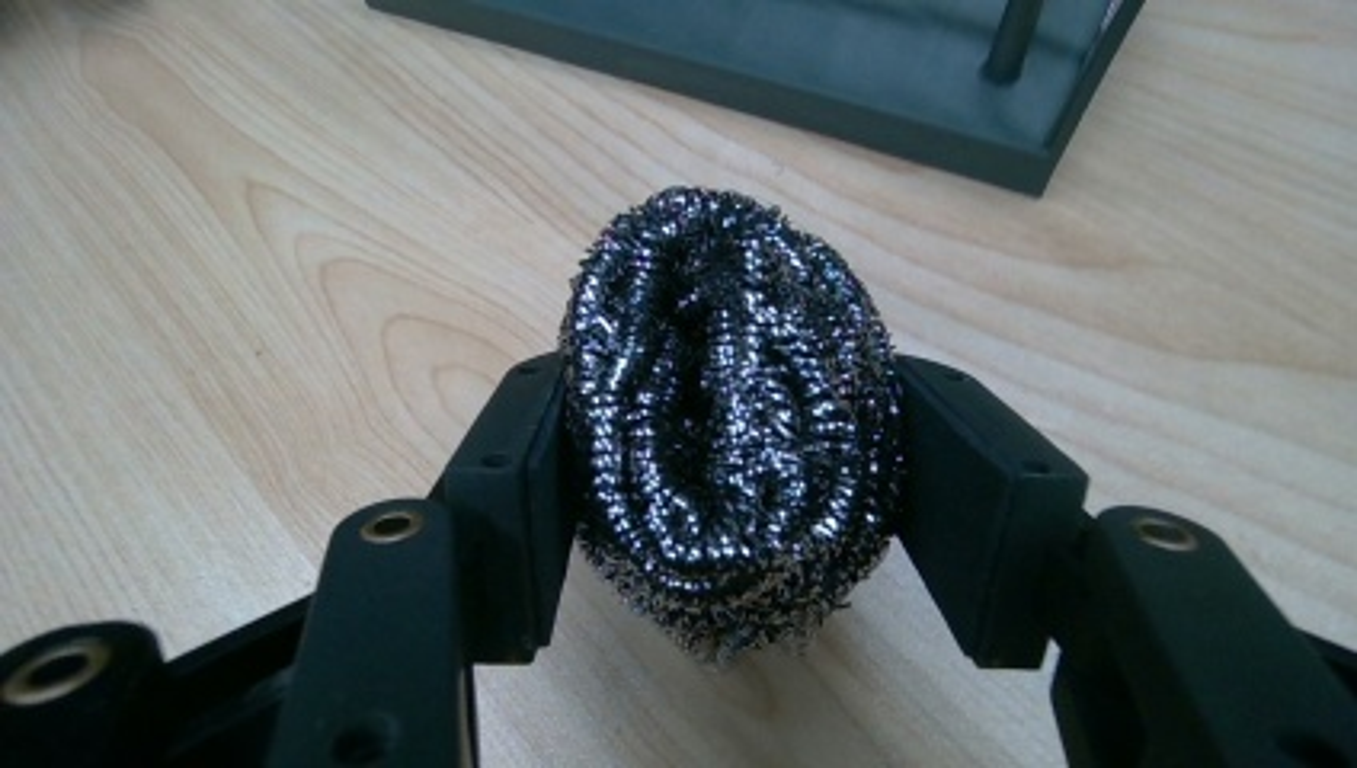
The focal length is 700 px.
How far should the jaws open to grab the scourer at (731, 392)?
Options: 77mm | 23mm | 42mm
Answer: 42mm
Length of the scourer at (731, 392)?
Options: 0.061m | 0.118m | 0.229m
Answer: 0.061m
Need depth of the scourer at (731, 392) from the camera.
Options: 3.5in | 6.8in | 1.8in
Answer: 3.5in
